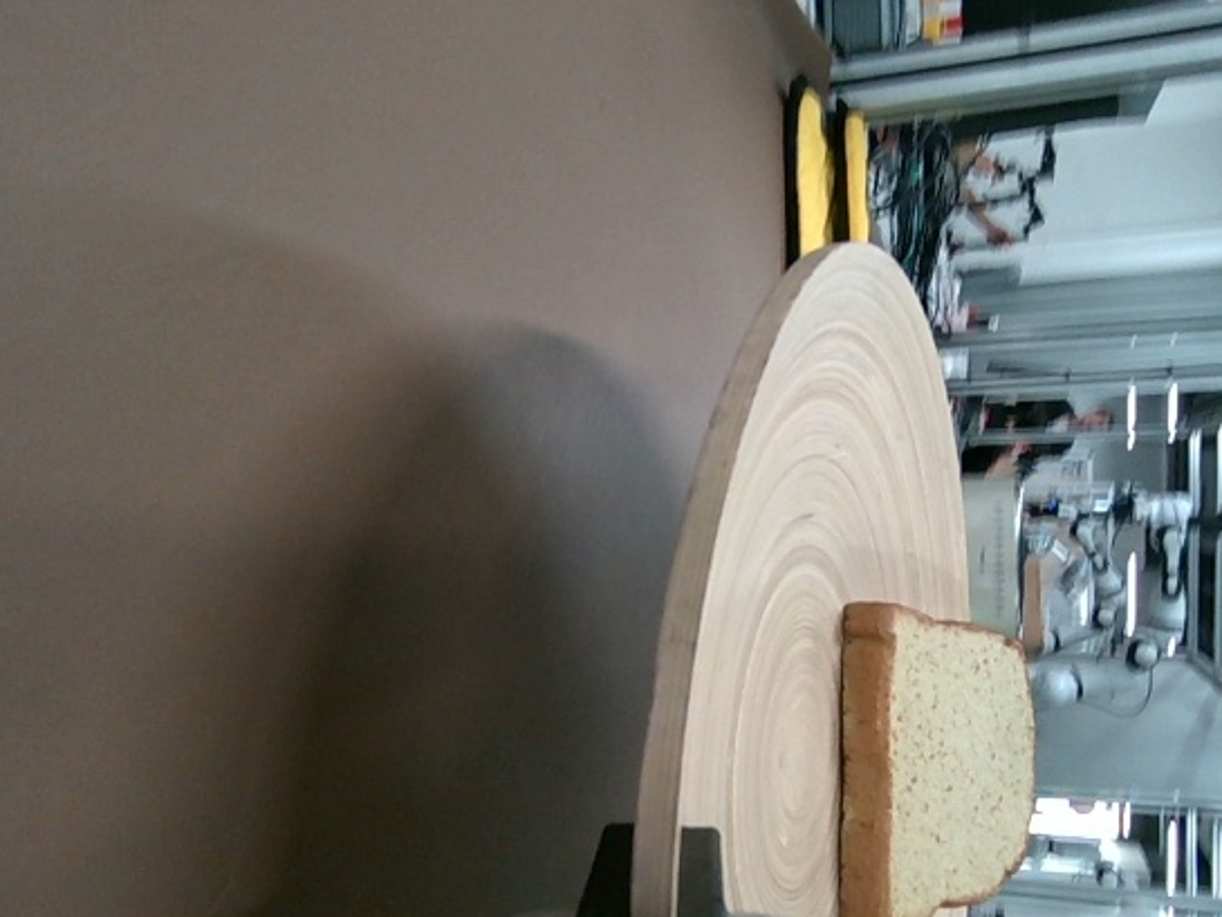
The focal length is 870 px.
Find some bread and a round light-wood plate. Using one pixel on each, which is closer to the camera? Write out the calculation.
Bread: pixel (940, 734), depth ≈ 30.9 cm
Round light-wood plate: pixel (826, 503), depth ≈ 25.6 cm
Compare the depths: 25.6 < 30.9
Answer: round light-wood plate
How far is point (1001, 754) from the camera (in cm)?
34.8
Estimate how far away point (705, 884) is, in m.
0.14
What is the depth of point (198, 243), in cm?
14.4
